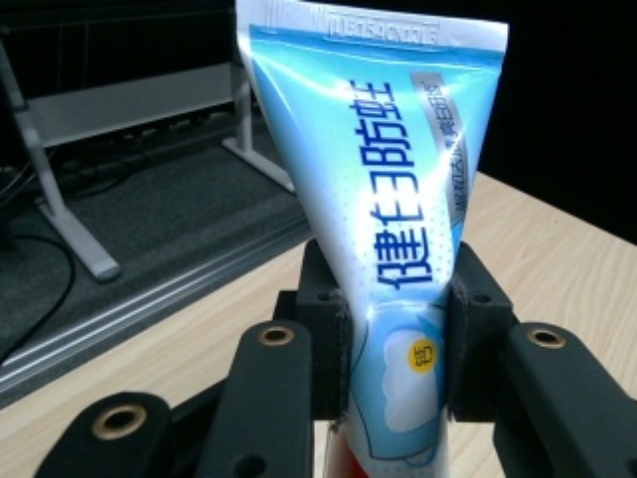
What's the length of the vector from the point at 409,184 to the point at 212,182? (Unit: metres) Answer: About 1.731 m, straight-line.
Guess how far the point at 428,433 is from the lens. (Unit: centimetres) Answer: Depth: 8.2 cm.
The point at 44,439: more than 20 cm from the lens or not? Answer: yes
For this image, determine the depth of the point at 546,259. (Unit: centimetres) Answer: Depth: 45.5 cm.
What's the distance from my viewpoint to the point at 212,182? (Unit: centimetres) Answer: Around 174.5 cm.
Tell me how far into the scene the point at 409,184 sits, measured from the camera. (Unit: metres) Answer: 0.084 m, roughly.
